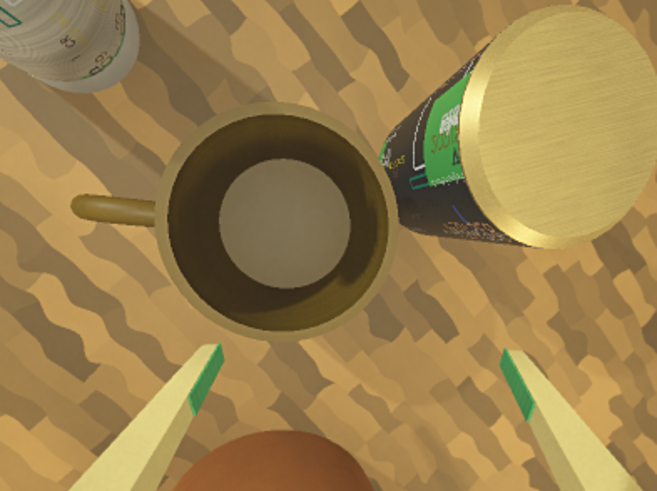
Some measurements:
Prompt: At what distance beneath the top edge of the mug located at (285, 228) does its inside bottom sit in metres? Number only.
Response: 0.072

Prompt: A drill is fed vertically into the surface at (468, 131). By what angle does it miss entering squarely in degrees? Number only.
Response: 46

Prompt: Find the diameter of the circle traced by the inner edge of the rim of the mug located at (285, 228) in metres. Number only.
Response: 0.080

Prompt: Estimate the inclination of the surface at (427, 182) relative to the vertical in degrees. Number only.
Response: 0

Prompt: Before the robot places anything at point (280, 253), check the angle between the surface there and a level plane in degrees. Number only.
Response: 0

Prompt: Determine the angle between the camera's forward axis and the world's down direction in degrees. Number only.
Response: 7

